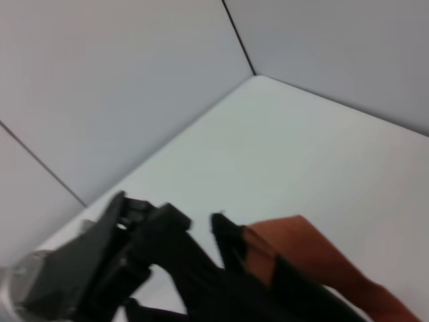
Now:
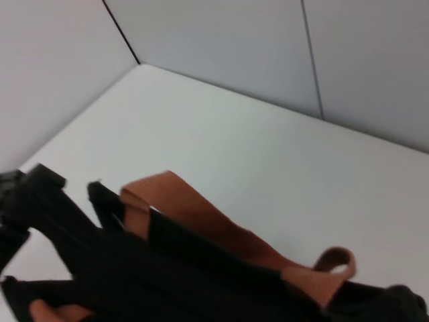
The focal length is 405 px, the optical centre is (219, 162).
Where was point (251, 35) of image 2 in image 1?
[385, 51]
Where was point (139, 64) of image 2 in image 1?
[254, 75]
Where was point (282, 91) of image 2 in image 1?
[414, 113]
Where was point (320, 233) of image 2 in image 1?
out of view
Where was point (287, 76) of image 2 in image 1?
[423, 96]
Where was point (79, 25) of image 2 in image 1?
[203, 36]
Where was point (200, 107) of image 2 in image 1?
[316, 123]
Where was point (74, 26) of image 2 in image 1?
[199, 37]
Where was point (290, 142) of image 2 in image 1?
[420, 170]
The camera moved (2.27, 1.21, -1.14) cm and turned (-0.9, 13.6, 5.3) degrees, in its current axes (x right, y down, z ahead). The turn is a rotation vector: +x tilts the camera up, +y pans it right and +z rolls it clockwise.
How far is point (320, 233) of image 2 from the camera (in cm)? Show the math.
Match in image 1: out of view, so can't triangulate
Depth ≈ 44.0 cm
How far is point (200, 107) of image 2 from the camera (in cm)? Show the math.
Match in image 1: (316, 123)
Lens distortion: small
Corrected for the turn = (316, 123) rotated by (0.9, -13.6, -5.3) degrees = (214, 113)
Shift in x = 214 - 200 = 14 px
Pixels from centre = 214 - 219 = -5 px
Depth = (focal length × move right - pixels from centre × move ahead) / shift = (405 × 2.27 - (-5) × (-1.14)) / 14 = (919.35 - 5.7) / 14 = 913.65 / 14 = 65.3 cm
